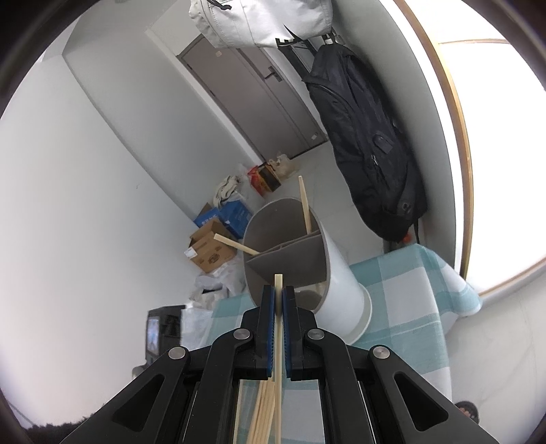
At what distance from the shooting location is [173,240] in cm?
123.5

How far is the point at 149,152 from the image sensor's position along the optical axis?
124.7 cm

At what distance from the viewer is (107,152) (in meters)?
0.922

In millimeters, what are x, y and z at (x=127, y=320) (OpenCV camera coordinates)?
(-782, 431, 815)

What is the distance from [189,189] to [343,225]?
1167 mm

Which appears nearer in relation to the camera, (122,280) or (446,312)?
(446,312)

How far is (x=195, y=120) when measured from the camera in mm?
1792

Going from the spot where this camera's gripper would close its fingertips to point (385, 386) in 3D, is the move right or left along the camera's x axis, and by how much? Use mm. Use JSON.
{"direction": "right", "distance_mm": 32}

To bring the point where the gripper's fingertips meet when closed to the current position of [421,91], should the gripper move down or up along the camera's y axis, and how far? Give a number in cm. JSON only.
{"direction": "up", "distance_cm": 20.2}

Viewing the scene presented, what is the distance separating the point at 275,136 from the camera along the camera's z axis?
2327 mm

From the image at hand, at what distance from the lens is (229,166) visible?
6.808ft

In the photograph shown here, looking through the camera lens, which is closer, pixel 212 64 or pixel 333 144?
pixel 333 144

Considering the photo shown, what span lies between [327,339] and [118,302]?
45.65 inches

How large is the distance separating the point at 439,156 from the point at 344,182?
1201 millimetres

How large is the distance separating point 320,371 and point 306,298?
0.459ft

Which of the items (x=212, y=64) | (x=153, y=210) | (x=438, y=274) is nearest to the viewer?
(x=438, y=274)

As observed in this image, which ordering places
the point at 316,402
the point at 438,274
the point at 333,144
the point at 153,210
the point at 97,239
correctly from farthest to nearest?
1. the point at 153,210
2. the point at 97,239
3. the point at 333,144
4. the point at 438,274
5. the point at 316,402

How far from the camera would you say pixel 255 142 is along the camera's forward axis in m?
2.421

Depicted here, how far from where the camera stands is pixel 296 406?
20.7cm

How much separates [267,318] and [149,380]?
5.7 centimetres

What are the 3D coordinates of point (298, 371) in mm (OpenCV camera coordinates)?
(7, 48, 64)

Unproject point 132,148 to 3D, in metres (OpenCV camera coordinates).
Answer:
(-1.027, -0.624, 1.120)

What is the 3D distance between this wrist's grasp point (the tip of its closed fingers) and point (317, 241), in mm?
88

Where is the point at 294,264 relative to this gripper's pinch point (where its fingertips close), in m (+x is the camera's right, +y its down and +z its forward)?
(0.017, -0.005, 0.107)

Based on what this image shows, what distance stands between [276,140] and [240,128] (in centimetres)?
47.7

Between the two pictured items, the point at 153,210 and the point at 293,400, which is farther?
the point at 153,210

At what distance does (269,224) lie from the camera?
0.254 meters
